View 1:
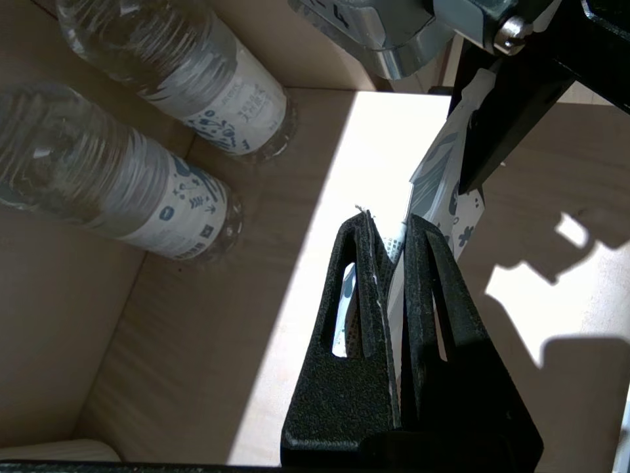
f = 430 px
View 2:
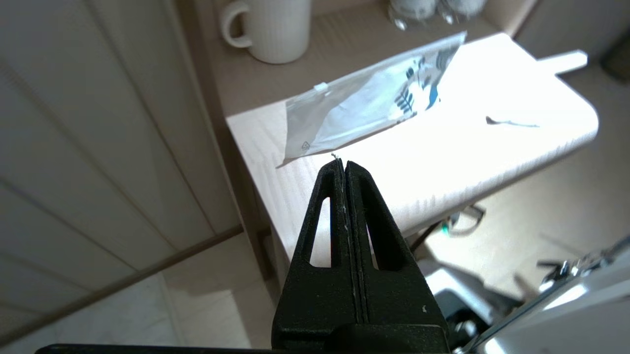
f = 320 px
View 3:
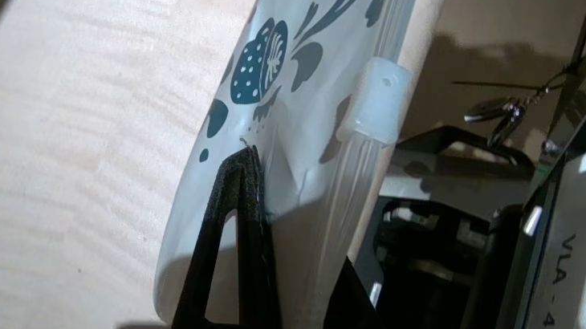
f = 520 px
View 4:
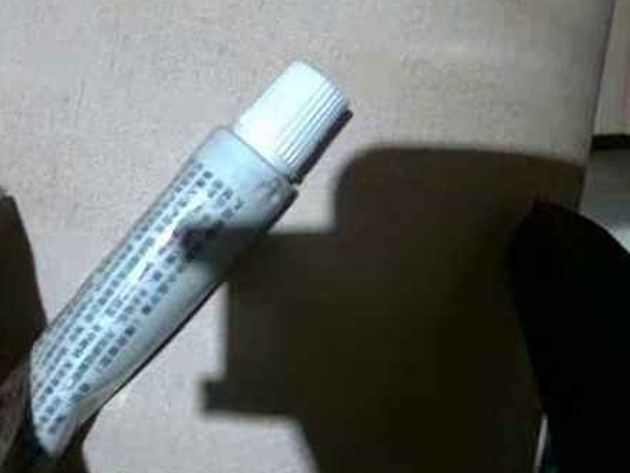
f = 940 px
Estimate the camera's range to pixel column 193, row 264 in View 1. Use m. 0.351
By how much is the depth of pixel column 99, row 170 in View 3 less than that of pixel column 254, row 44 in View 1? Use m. 0.088
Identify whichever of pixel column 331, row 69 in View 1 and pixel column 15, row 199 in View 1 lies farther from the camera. pixel column 331, row 69 in View 1
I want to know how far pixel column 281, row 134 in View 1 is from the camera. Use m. 0.328
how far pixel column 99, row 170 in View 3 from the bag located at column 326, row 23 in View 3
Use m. 0.157
